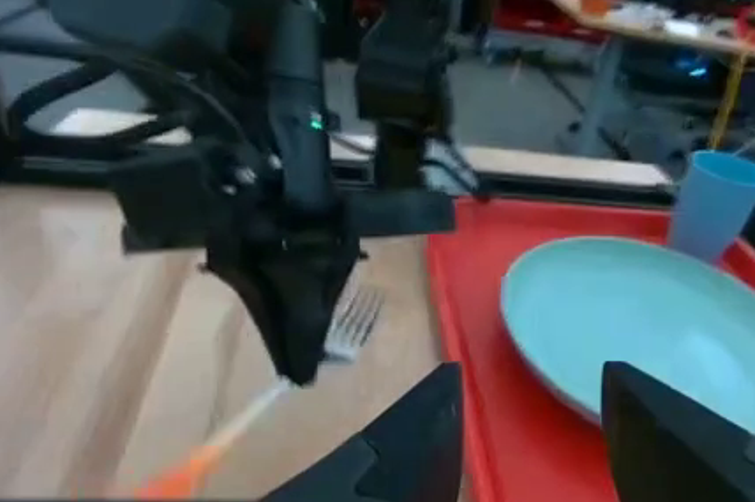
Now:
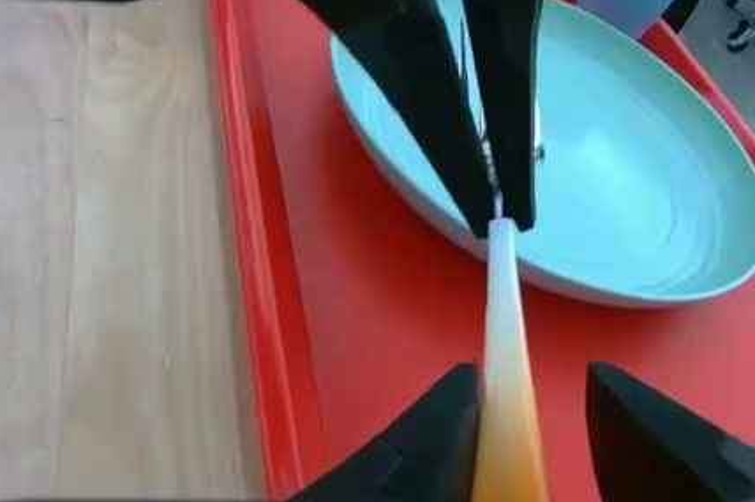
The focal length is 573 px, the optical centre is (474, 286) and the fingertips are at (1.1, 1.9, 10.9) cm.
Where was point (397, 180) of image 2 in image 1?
[546, 383]
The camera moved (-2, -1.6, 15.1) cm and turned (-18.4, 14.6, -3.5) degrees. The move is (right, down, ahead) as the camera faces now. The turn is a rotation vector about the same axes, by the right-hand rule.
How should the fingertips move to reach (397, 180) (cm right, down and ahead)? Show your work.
Same point in image 1: (546, 383)
Lens distortion: small, but the shift is too small to rely on once the turn is undone
Depth ≈ 22.0 cm
Right of the camera = (x - centre x) * depth / focal length = (397 - 474) * 22.0 / 573 = -3.0 cm
Down from the camera = (y - centre y) * depth / focal length = (180 - 286) * 22.0 / 573 = -4.1 cm
Offset = (right, down, depth) - fingertips = (-3.0, -4.1, 22.0) - (1.1, 1.9, 10.9) = (-4.1, -6.0, 11.1) cm
Between the fingers? no
